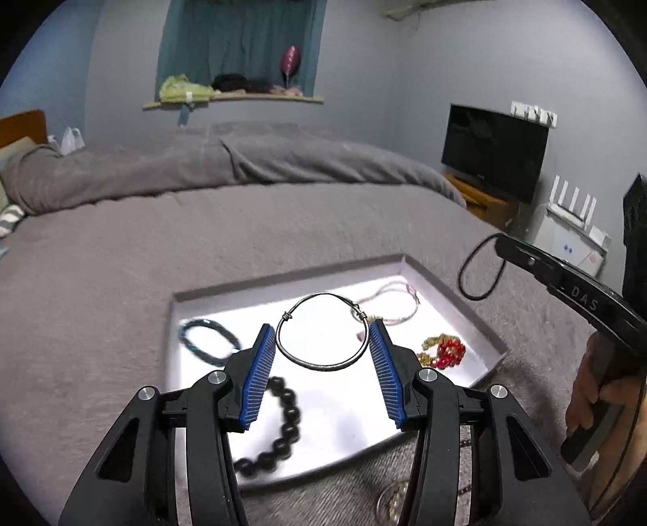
<question>Farther one, point 264,96 or point 220,311?</question>
<answer>point 264,96</answer>
<question>What's the camera's distance to point 307,155? In inches, please. A rough figure will do. Number only.</question>
<answer>26</answer>
<question>i need the depth for point 406,89
In inches, please. A rough figure will do. Number only.</question>
<answer>72</answer>
<question>Camera distance of point 468,107? In inches, please. A rough figure will do. Number only.</question>
<answer>43</answer>
<question>Point 360,164 vs point 419,82: is the first one nearer the camera? (Y/N)</question>
<answer>Y</answer>
